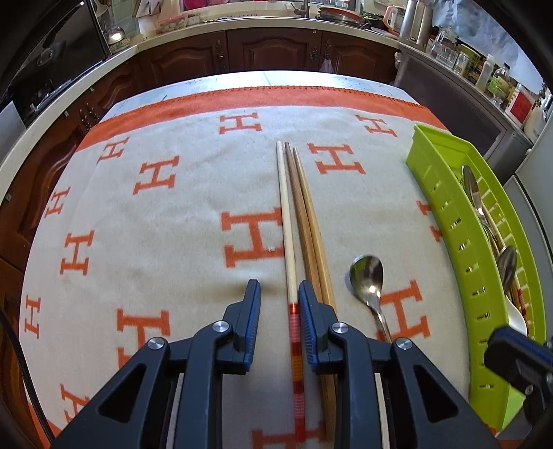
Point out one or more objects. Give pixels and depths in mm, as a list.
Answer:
- cloth [165,241]: 143 mm
- spoon [368,276]: 124 mm

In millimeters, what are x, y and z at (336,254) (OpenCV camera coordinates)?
(42, 13, 142)

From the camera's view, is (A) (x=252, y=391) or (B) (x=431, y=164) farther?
(B) (x=431, y=164)

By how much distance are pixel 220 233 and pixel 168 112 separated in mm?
228

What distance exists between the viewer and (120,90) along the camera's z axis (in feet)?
1.43

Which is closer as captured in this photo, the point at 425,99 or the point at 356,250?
the point at 356,250

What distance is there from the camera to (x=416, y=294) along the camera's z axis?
12.6 cm

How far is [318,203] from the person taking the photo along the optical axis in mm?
162

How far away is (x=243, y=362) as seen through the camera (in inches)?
2.61

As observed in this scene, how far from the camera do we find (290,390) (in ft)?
0.32

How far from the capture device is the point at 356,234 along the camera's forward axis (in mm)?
149

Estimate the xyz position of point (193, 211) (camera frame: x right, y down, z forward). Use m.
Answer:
(-0.064, -0.018, 0.156)

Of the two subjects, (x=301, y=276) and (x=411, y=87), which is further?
(x=411, y=87)

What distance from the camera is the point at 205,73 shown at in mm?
625

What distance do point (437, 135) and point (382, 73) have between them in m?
0.87

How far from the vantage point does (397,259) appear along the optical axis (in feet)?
0.46

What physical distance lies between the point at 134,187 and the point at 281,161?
0.14 m

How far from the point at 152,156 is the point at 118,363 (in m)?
0.20
